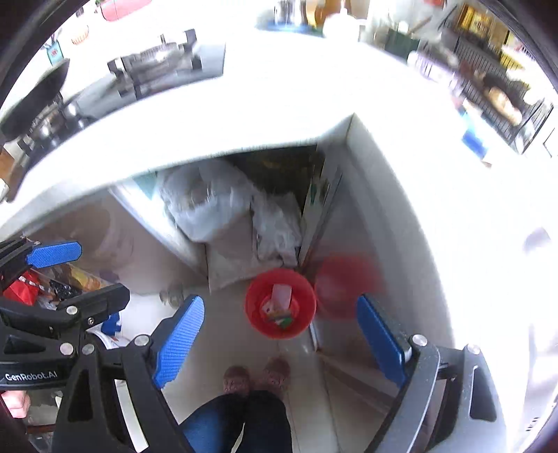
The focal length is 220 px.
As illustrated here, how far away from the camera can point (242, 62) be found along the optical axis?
0.23m

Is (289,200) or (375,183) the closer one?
(375,183)

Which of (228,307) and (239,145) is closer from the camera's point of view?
(239,145)

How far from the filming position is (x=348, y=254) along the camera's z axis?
0.32 meters

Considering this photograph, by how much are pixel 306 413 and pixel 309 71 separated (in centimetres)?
100.8

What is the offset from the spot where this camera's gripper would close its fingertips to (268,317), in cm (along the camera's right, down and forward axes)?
(-4.5, 25.4, 61.3)

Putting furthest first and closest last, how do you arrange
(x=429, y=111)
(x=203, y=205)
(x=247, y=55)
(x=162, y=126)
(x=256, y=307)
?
(x=256, y=307) > (x=203, y=205) > (x=247, y=55) > (x=429, y=111) > (x=162, y=126)

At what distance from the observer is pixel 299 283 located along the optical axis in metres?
0.66

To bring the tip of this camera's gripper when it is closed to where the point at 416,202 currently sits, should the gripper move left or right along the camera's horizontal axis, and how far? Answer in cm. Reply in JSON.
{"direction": "right", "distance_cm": 9.8}

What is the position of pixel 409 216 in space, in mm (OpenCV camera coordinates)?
(99, -16, 142)

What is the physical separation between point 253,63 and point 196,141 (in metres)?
0.16

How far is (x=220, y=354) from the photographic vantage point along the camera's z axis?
0.74 meters

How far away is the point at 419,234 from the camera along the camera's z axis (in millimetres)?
133

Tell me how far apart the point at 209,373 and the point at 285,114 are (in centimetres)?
89.3

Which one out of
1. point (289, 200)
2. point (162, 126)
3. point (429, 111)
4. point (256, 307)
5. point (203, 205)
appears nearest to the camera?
point (162, 126)

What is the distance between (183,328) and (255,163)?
19.75 inches

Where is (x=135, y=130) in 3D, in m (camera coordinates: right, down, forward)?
(-0.148, -0.110, 0.160)

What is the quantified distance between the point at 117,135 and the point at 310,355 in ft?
2.84

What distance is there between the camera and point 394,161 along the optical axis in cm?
14.8

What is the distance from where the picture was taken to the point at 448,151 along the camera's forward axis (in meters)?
0.16

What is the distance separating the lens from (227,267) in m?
0.74

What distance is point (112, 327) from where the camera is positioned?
0.68 metres

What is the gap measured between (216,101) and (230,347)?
82.9 cm

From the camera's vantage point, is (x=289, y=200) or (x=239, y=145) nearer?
(x=239, y=145)

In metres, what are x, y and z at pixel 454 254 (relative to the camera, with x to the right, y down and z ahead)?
(0.118, 0.011, 0.108)

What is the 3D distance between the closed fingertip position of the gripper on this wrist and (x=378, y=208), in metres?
0.13

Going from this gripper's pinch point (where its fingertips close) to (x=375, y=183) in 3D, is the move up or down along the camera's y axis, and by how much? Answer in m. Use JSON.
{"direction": "up", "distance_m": 0.088}
